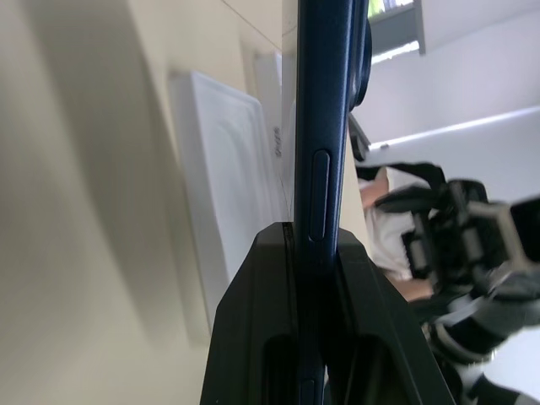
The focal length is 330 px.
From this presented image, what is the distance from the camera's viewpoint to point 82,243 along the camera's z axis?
0.448 feet

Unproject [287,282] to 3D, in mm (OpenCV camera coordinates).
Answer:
(3, 16, 67)

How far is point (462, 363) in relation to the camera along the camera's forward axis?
33.9 cm

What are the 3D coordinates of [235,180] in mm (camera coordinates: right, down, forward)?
(-25, -17, 242)

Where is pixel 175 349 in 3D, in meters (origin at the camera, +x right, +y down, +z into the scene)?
(-0.050, 0.077, 0.174)

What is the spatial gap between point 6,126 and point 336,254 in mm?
123

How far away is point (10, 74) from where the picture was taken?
4.72 inches

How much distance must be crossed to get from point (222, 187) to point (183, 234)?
47 millimetres

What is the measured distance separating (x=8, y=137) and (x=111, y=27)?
0.081 meters

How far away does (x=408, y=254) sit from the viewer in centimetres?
24.4

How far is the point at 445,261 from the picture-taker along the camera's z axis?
0.226 meters

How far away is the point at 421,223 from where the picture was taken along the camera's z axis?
0.786 feet

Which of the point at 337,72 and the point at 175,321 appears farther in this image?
the point at 175,321

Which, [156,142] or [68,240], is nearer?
[68,240]

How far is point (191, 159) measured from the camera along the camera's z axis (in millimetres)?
204

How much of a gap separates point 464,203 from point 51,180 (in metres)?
0.238

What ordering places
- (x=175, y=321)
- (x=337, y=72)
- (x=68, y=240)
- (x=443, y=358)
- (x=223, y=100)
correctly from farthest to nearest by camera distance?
(x=443, y=358) > (x=223, y=100) > (x=175, y=321) > (x=68, y=240) > (x=337, y=72)

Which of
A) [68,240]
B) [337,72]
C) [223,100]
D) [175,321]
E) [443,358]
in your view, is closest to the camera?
[337,72]

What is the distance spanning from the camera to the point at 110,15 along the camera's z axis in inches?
6.46

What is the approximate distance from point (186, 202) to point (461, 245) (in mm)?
181

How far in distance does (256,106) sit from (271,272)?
0.243 m

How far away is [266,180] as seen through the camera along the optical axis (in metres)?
0.287
